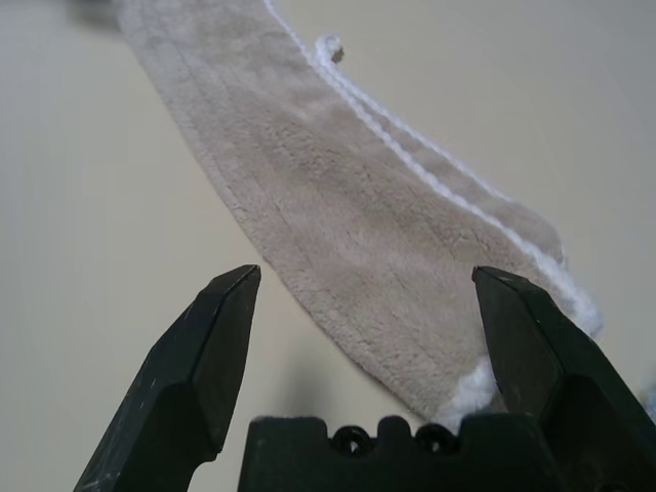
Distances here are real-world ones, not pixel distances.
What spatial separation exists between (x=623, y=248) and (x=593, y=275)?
0.03 m

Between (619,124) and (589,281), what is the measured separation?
15.5 cm

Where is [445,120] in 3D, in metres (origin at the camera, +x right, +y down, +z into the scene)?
(0.081, -0.084, 0.268)

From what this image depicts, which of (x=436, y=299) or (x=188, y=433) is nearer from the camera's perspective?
(x=188, y=433)

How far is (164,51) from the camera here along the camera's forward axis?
292 millimetres

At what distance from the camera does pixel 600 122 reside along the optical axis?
0.923 ft

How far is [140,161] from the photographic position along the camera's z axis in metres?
0.22

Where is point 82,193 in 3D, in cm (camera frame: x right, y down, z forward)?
(-12.3, -2.8, 20.6)

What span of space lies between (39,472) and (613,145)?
0.34 meters

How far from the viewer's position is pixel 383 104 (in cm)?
27.3

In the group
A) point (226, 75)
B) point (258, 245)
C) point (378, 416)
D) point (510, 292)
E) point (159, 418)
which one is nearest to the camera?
point (159, 418)

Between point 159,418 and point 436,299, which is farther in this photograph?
point 436,299

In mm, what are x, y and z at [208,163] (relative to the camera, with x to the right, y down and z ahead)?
(-64, -47, 226)

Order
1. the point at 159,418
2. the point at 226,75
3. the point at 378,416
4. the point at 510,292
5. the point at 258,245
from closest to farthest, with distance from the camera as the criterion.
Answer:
1. the point at 159,418
2. the point at 510,292
3. the point at 378,416
4. the point at 258,245
5. the point at 226,75

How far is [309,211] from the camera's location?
0.21m

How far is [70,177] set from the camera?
212mm

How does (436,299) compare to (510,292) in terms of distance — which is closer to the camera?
(510,292)

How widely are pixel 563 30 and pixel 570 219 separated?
253 mm

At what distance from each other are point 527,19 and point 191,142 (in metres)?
0.34

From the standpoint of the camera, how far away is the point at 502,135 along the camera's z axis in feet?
0.86

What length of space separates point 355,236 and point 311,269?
3.0cm

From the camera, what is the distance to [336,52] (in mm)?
310

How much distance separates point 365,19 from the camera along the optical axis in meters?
0.35
